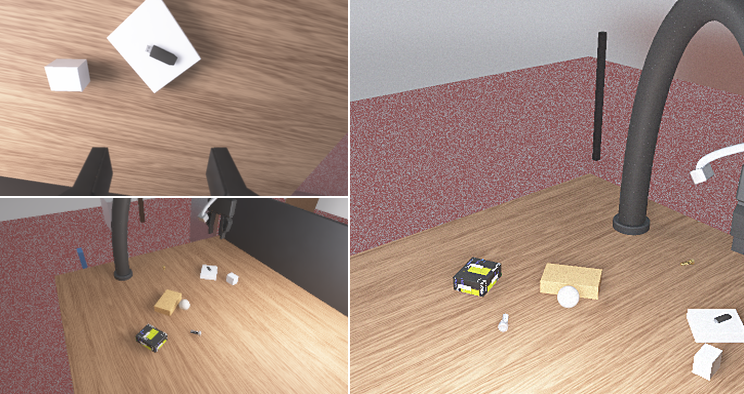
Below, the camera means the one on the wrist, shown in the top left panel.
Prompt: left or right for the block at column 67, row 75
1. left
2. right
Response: 1. left

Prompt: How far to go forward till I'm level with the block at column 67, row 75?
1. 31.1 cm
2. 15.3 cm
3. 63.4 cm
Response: 2. 15.3 cm

